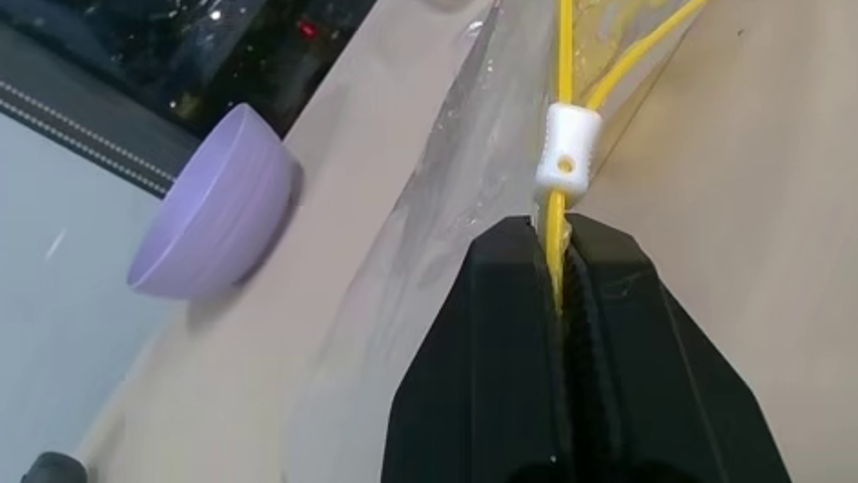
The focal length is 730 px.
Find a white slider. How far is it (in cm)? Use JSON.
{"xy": [569, 143], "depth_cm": 9.2}
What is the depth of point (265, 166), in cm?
39.5
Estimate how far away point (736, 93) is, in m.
0.174
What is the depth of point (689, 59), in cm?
19.5
